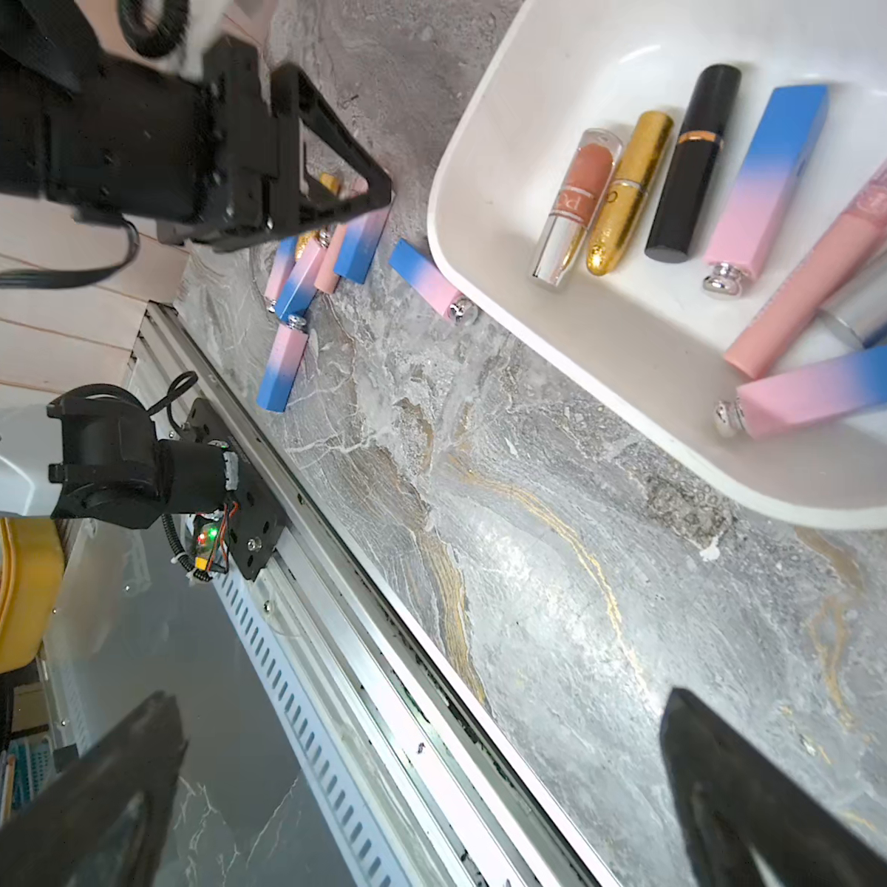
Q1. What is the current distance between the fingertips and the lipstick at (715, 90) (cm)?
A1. About 27.4 centimeters

